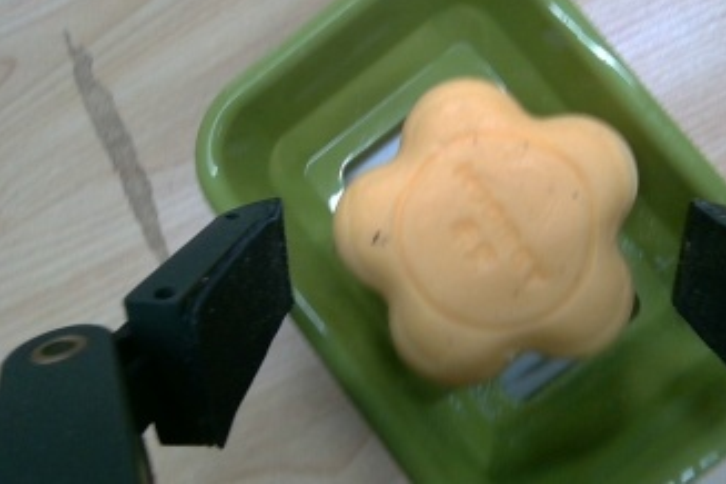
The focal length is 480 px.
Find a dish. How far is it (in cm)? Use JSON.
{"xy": [633, 416], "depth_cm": 12.0}
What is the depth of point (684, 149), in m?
0.103
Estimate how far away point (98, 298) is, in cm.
15.0
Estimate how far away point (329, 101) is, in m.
0.129
